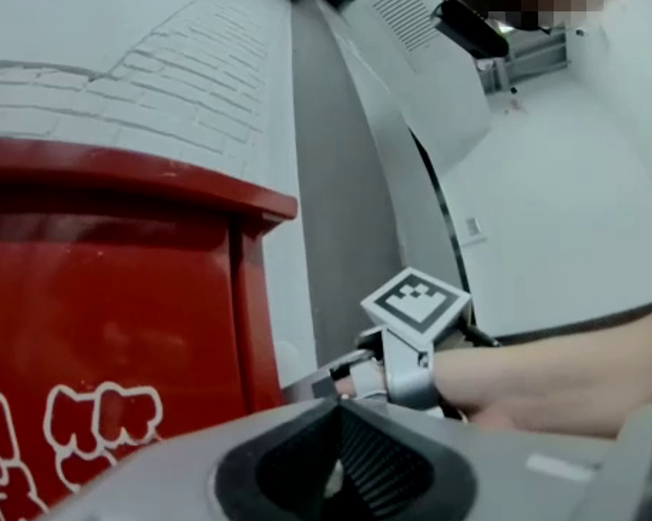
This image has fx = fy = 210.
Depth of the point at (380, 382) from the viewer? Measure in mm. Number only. 119
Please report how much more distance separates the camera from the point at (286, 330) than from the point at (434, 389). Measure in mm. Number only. 246
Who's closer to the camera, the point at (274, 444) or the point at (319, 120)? point at (274, 444)
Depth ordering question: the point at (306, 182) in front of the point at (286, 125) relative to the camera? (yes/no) Yes.
